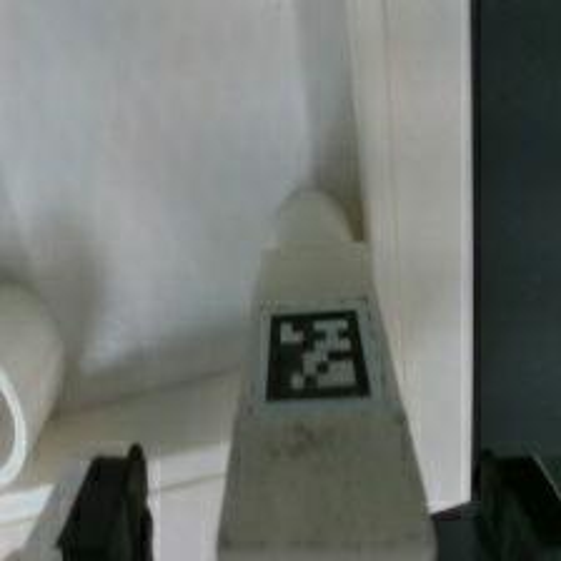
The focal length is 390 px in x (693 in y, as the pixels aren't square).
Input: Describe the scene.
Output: A wrist or gripper camera looks down at pale parts on a white surface with raised edges. Dark gripper fingers show at the bottom corners, and a dark area runs down the right side.
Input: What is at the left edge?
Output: It is a whitish, rounded, tube-like piece with an opening at its end.
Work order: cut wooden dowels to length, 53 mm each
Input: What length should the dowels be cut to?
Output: The dowels should be cut to 53 mm each.
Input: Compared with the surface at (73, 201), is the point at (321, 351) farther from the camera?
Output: No
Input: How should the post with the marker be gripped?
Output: Grip it by two opposite flat sides, keeping the printed marker uncovered.
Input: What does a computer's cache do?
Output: It keeps frequently used data close at hand so it can be accessed faster.
